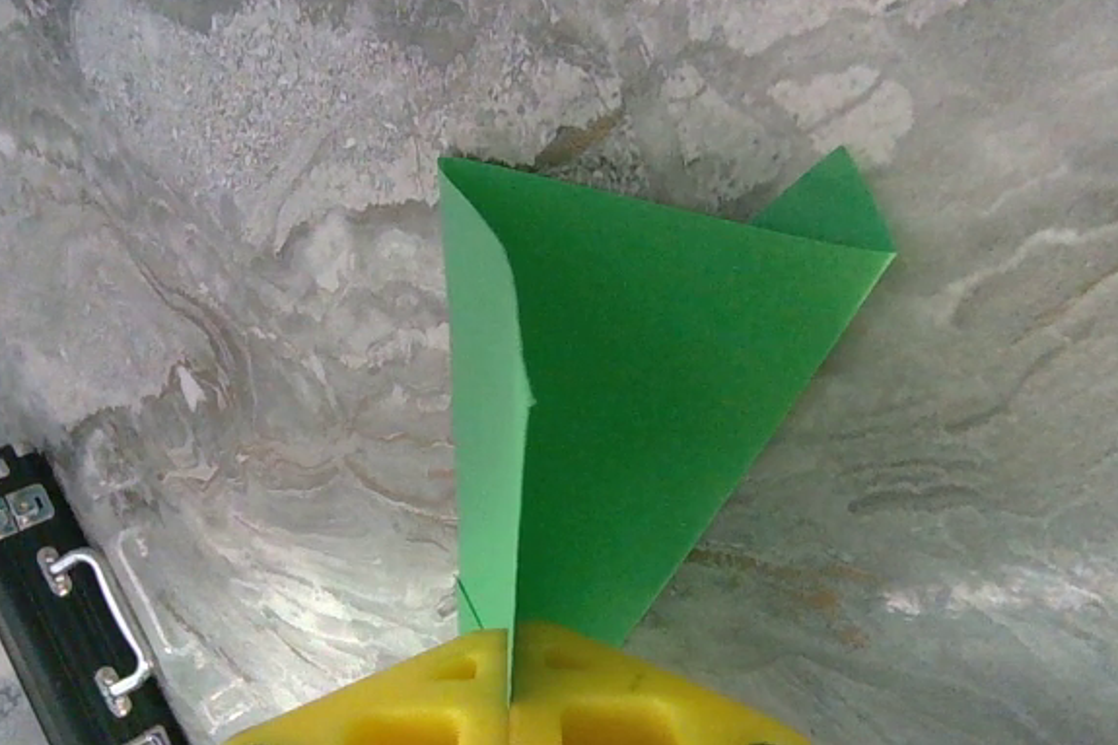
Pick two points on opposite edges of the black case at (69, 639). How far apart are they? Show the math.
Actual span ≈ 9.1 cm
Edge pixels: (14, 665), (129, 611)
Apparent span = √((129 − 14)² + (665 − 611)²) = 127 px
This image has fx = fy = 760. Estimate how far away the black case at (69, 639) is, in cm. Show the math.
Depth = focal length × actual span ÷ apparent span = 760 × 9.1 ÷ 127 = 54.5 cm
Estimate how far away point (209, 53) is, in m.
0.193
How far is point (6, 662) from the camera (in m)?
0.684
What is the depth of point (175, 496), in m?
0.353
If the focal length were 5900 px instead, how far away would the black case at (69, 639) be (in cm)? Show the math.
Depth = focal length × actual span ÷ apparent span = 5900 × 9.1 ÷ 127 = 422.8 cm
